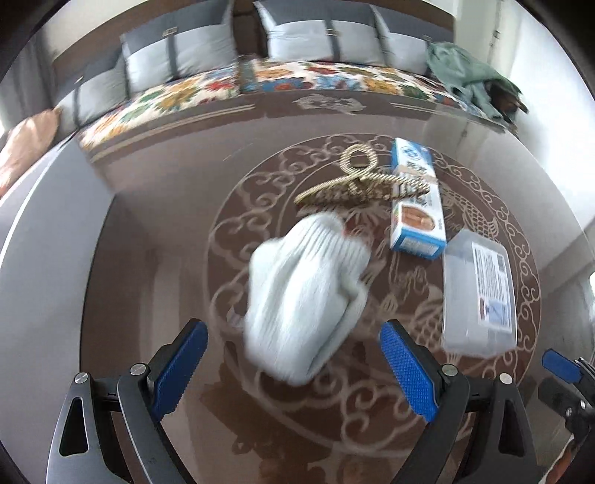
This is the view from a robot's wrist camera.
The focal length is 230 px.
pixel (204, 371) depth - 127 millimetres.
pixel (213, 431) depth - 107 millimetres.
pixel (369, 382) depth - 123 millimetres.
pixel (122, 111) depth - 591 millimetres.
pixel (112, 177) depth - 237 millimetres.
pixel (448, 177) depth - 221 millimetres.
